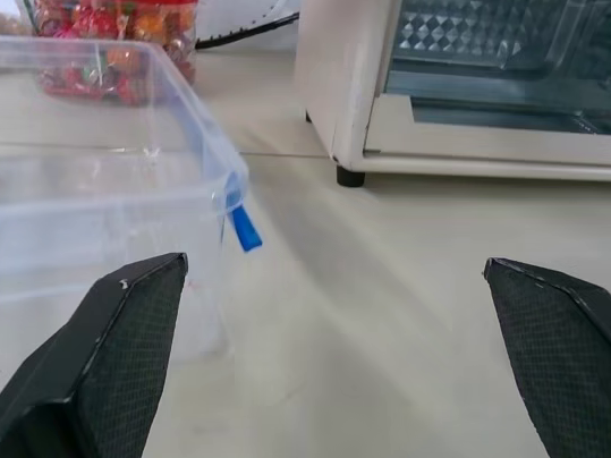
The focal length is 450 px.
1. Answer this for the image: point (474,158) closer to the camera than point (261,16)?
Yes
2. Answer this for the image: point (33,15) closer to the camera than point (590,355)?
No
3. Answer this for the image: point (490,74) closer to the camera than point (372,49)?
No
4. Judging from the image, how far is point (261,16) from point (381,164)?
Approximately 17.7 inches
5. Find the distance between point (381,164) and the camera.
Approximately 9.7 inches
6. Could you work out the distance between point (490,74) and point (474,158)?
Approximately 9.2 inches
